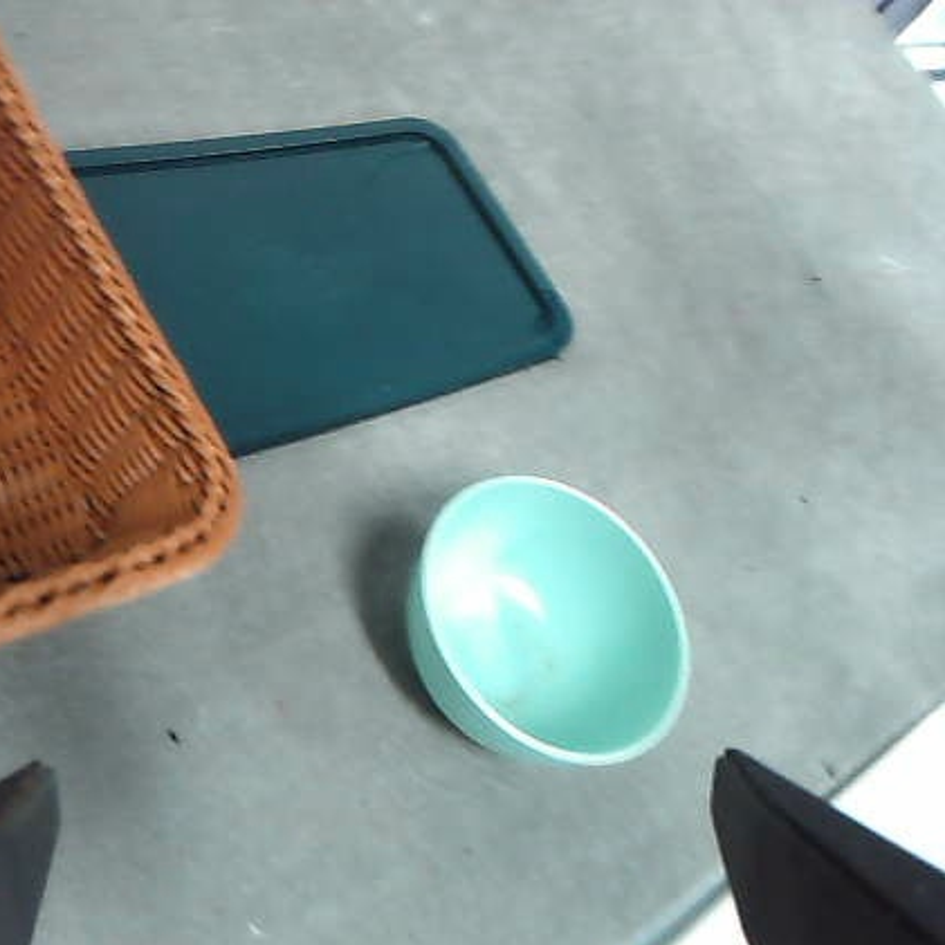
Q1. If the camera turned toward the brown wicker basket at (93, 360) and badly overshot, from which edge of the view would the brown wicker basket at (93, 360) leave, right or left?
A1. Right

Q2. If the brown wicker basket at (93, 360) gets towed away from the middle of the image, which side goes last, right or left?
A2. Right

